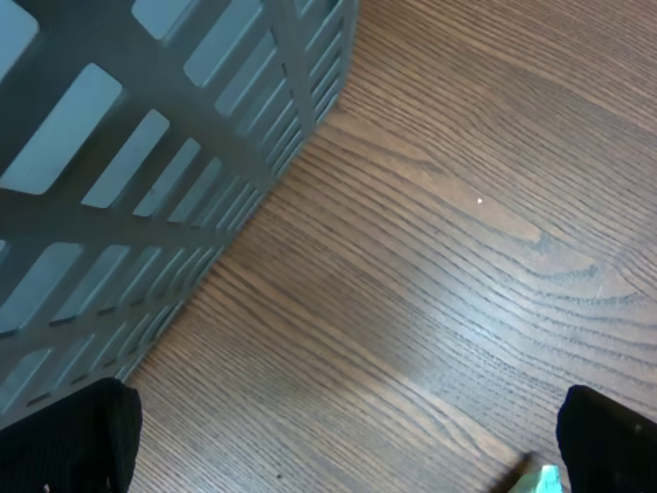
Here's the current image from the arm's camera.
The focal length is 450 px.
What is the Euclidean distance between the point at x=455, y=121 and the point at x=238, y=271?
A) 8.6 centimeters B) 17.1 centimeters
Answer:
B
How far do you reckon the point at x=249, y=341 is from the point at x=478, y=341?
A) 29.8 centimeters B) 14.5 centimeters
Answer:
B
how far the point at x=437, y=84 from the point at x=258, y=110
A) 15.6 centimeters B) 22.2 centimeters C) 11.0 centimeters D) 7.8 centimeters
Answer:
A
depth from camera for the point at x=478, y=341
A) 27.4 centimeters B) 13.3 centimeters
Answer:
A
